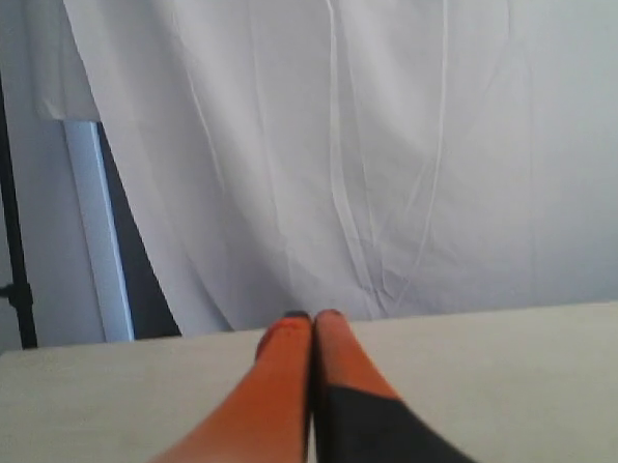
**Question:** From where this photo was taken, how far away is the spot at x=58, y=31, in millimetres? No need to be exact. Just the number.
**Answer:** 735

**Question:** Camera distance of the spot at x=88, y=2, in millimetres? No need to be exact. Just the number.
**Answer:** 698

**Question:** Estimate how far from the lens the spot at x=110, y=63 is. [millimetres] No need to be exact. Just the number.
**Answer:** 728

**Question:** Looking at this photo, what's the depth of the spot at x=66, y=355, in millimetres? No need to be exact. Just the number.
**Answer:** 653

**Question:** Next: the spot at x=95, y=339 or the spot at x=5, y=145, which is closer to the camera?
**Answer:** spot at x=5, y=145

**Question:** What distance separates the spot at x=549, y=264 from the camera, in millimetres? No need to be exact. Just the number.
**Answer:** 799

